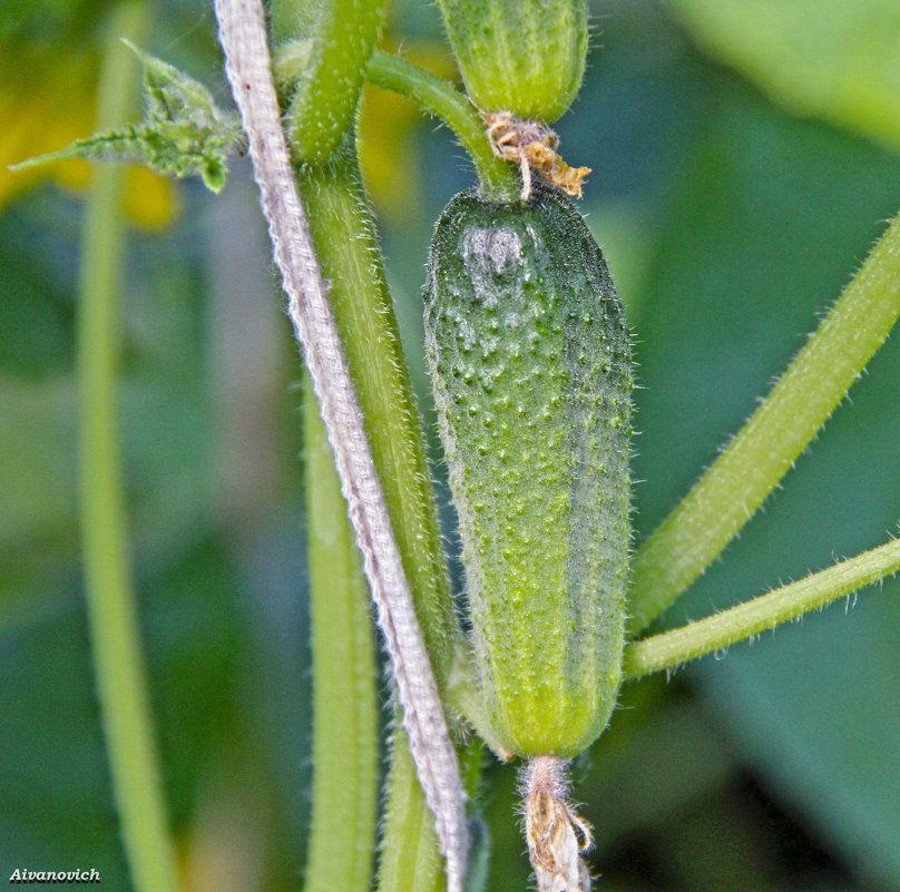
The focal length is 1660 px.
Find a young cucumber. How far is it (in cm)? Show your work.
Location: (532, 458)
Endpoints: (515, 204), (559, 756)
Size in the image = sqrt((559 - 515)**2 + (756 - 204)**2) = 554 px
Actual size ~ 8.3 cm
Distance from the camera = focal length * actual size / size in the image = 1660 * 8.3 / 554 = 24.9 cm
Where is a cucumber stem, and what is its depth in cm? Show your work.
Location: (451, 116)
Endpoints: (378, 50), (519, 192)
Size in the image = sqrt((519 - 378)**2 + (192 - 50)**2) = 200 px
Actual size ~ 3.0 cm
Distance from the camera = focal length * actual size / size in the image = 1660 * 3.0 / 200 = 24.9 cm
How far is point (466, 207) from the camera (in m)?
0.254
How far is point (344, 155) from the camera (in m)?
0.255
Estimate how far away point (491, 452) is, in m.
0.247
